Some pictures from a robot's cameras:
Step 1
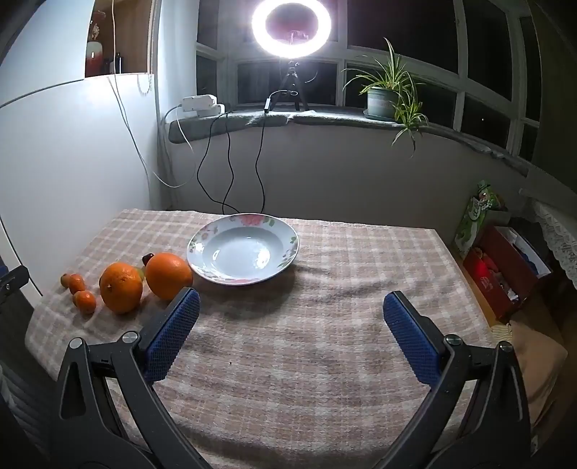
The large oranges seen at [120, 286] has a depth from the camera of 22.6 cm.
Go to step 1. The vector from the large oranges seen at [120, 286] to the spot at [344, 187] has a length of 66.5 cm.
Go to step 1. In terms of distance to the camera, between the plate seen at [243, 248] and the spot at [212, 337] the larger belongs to the plate seen at [243, 248].
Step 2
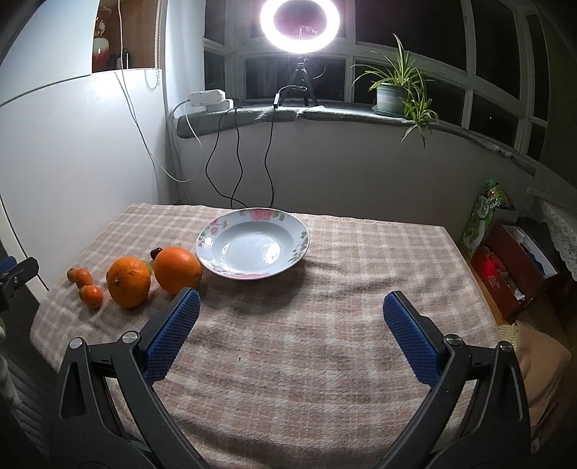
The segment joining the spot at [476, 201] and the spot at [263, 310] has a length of 88.8 cm.
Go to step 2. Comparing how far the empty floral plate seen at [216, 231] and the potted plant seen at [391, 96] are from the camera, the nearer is the empty floral plate.
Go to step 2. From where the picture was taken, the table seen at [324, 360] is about 20.7 cm away.
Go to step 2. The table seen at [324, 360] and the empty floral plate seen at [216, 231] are 27.0 cm apart.
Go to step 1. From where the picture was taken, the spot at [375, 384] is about 18.1 cm away.
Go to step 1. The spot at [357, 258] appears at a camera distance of 36.4 cm.
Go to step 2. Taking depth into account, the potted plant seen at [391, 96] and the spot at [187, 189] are 79.3 cm apart.
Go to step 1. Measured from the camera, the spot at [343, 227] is 44.6 cm away.
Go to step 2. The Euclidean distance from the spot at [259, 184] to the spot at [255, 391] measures 63.7 cm.
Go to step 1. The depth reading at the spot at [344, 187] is 70.8 cm.
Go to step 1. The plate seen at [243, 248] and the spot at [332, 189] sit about 44.0 cm from each other.
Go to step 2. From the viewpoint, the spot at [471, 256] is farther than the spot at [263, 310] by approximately 40.5 cm.
